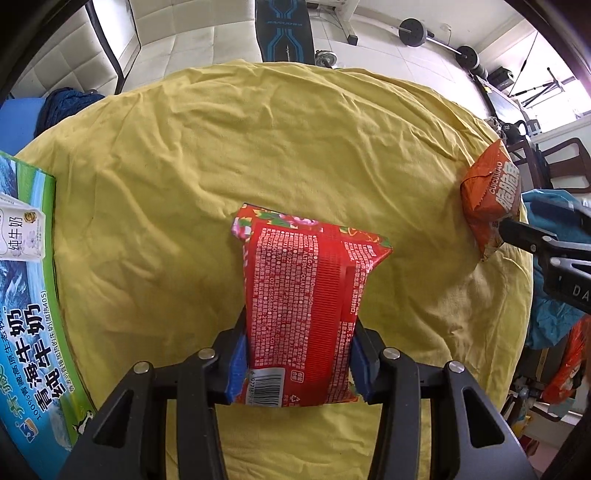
If I'm looking through this camera, how far away is point column 192, row 102? -> 10.9 cm or so.
Now determine: point column 218, row 290 or point column 410, row 119, which is farther from the camera? -> Point column 410, row 119 is more distant.
Let me know whether point column 290, row 247 is farther from the camera than 20 cm. -> no
Of point column 344, row 365 and point column 299, row 165, which lies nearer to the camera? -> Point column 344, row 365 is closest.
Compute the depth of point column 110, row 249 in camera coordinates. -> Roughly 10.3 cm from the viewpoint.
